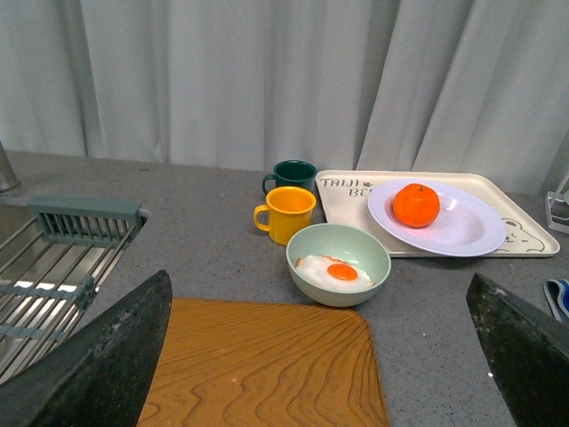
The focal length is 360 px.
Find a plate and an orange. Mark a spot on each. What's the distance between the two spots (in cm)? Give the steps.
Plate: at (467, 229), depth: about 62.0 cm
Orange: at (415, 202), depth: about 58.3 cm
Gap across the image: about 11.4 cm
Depth gap = 62.0 - 58.3 = 3.7 cm
Distance = sqrt(gap across the image^2 + depth gap^2) = sqrt(11.4^2 + 3.7^2) = 12.0 cm
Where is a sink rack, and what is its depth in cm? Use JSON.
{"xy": [66, 249], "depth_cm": 62.3}
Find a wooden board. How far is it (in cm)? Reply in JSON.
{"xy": [242, 364], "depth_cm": 37.1}
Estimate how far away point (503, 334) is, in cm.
8.5
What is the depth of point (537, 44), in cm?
60.0
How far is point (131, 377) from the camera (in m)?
0.078
